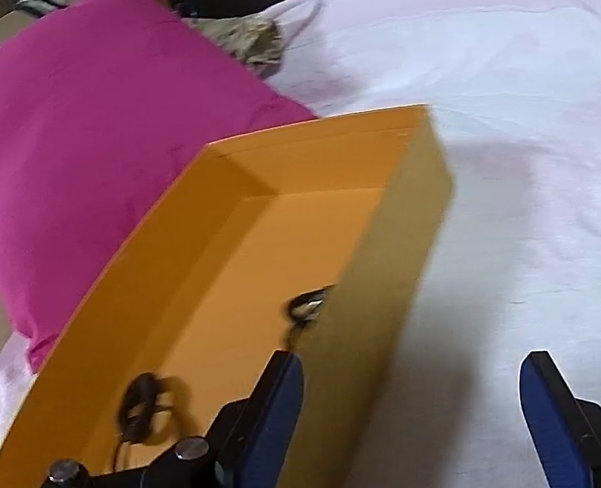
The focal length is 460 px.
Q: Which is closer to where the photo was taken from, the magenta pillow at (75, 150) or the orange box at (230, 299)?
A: The orange box.
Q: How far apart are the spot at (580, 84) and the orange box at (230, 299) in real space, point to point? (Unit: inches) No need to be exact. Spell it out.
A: Thirteen inches.
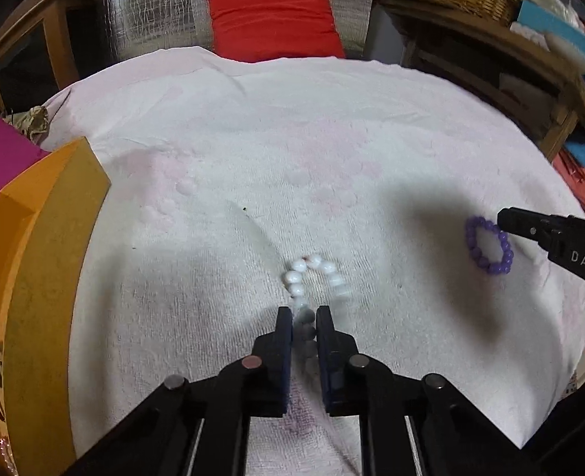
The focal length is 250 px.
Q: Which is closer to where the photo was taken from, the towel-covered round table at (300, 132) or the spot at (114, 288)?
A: The spot at (114, 288).
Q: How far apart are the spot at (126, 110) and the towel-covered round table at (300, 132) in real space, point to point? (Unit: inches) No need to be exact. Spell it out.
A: Fourteen inches.
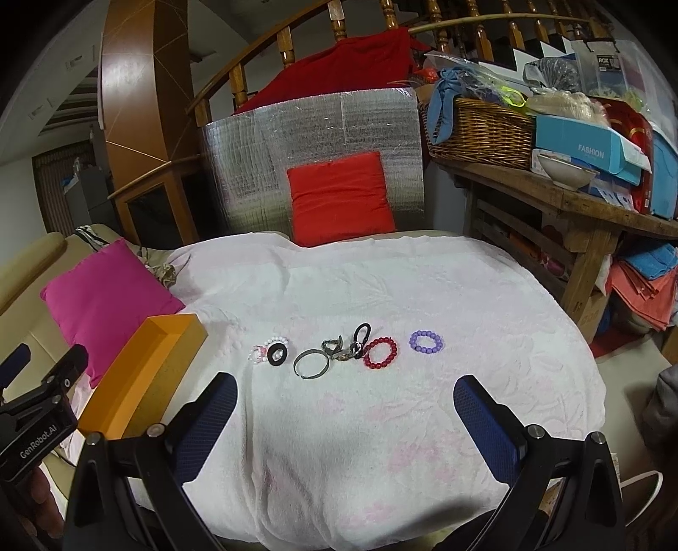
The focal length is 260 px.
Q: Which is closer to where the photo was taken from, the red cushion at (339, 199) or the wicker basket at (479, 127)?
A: The wicker basket.
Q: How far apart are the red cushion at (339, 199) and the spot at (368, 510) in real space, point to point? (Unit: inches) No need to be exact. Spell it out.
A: Thirty-nine inches.
